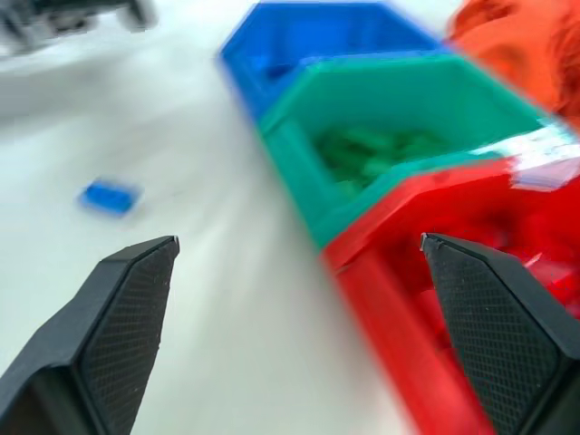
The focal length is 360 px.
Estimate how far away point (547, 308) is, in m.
0.063
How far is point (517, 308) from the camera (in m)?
0.064
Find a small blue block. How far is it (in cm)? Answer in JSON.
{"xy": [110, 197], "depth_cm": 23.2}
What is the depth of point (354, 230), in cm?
18.6
